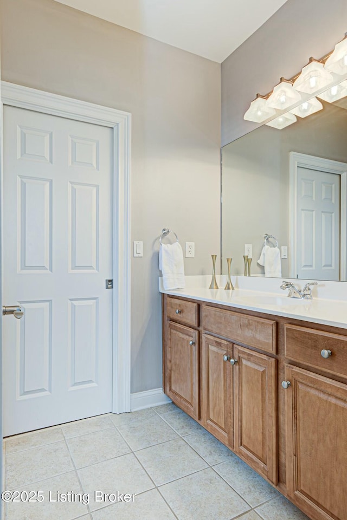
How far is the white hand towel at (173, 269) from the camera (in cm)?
219.5
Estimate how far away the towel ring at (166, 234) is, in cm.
228.7
